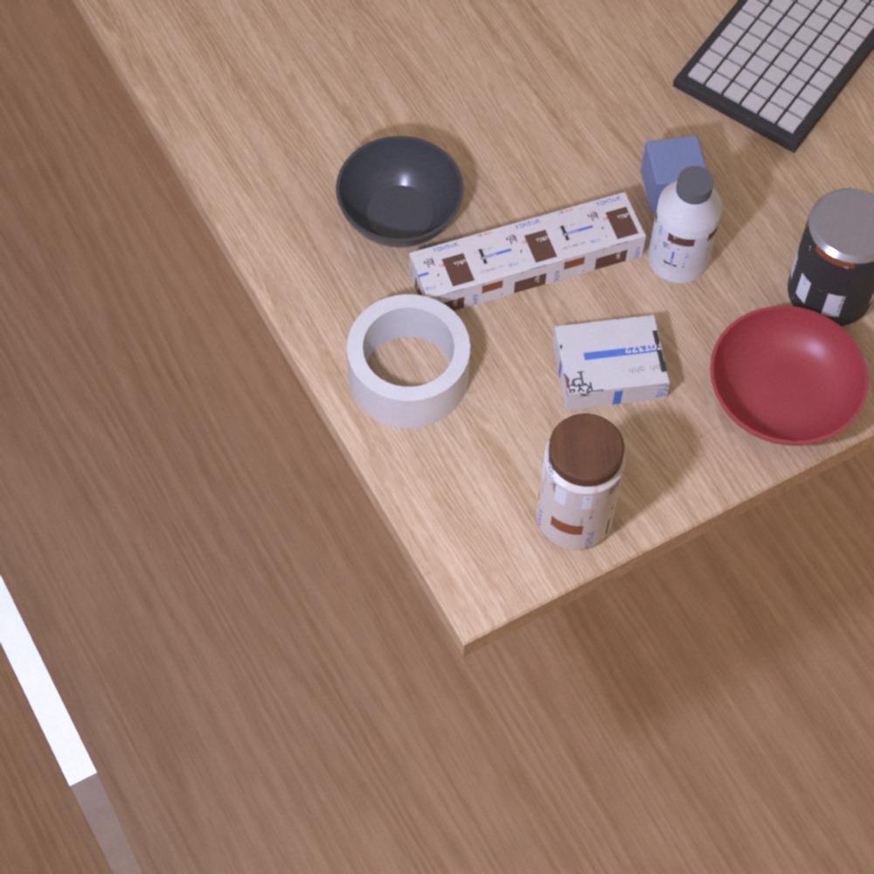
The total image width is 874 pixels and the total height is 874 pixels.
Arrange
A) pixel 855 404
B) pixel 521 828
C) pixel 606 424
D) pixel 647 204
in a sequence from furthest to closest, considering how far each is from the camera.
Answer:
pixel 521 828, pixel 647 204, pixel 855 404, pixel 606 424

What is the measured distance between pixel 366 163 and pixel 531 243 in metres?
0.169

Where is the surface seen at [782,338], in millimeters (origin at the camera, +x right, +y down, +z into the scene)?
(295, -84, 1666)

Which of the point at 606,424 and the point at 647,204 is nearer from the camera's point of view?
the point at 606,424

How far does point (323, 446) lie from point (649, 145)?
83.0 centimetres

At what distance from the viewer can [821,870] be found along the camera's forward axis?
218.9 cm

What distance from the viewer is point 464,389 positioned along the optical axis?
1.640 metres

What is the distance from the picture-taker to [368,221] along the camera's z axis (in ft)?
5.655

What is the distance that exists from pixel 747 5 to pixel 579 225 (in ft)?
1.016

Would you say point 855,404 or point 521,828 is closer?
point 855,404

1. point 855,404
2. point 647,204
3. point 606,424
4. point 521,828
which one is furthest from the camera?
point 521,828

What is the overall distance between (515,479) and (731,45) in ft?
1.601

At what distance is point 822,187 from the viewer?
175.3cm

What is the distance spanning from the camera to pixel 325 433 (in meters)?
2.437

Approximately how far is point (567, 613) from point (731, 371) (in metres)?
0.734

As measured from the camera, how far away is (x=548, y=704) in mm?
2276

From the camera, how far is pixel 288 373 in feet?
8.124

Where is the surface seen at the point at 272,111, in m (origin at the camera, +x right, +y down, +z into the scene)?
(-0.151, -0.298, 1.784)

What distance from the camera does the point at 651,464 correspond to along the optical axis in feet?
5.318

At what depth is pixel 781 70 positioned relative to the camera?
70.56 inches

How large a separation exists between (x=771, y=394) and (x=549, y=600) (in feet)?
0.881

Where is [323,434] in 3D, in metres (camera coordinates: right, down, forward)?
(-0.141, -0.003, 2.436)
